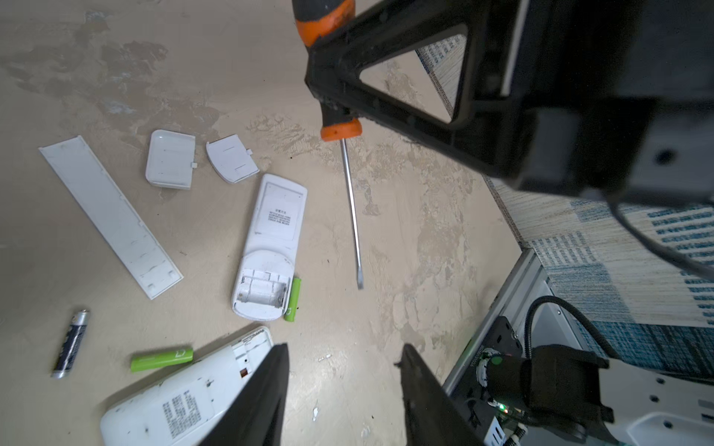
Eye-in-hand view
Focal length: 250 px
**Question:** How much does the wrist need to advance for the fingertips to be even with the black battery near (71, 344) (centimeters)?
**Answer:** Around 7 centimeters forward.

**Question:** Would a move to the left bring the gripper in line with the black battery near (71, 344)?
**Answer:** Yes

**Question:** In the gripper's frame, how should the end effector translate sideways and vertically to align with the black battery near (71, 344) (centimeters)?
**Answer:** Shift 20 centimeters left and 8 centimeters down.

